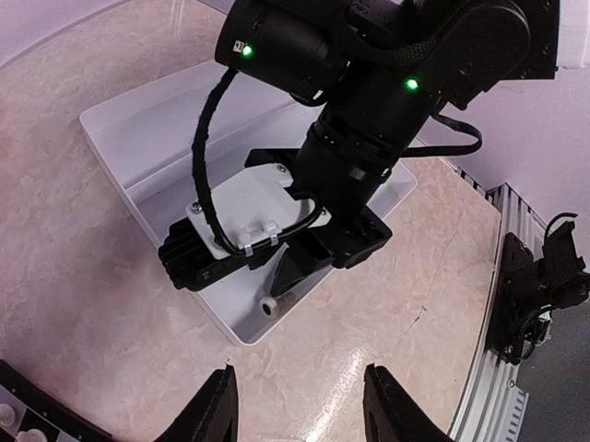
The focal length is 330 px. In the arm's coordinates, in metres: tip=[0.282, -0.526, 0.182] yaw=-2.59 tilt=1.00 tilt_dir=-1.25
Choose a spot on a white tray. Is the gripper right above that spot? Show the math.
White tray: pixel (140, 133)
Spot straight below the gripper: (229, 384)
Gap right in the picture: about -0.115 m
Gap up in the picture: about 0.233 m
Picture right, in the arm's axes = (cos(yaw), sin(yaw)) = (cos(-2.59), sin(-2.59)) = (-0.852, -0.524)
Picture up, in the arm's axes = (-sin(yaw), cos(yaw)) = (0.524, -0.852)
Move = gap right * picture right + gap up * picture up = -0.115 * (-0.852, -0.524) + 0.233 * (0.524, -0.852) = (0.220, -0.138) m
Goal = tip + move = (0.282, -0.526) + (0.220, -0.138) = (0.502, -0.664) m
Distance to move = sqrt(0.220^2 + (-0.138)^2) = 0.260 m
Lined up (within 0.02 m)? 0.260 >= 0.02, so no
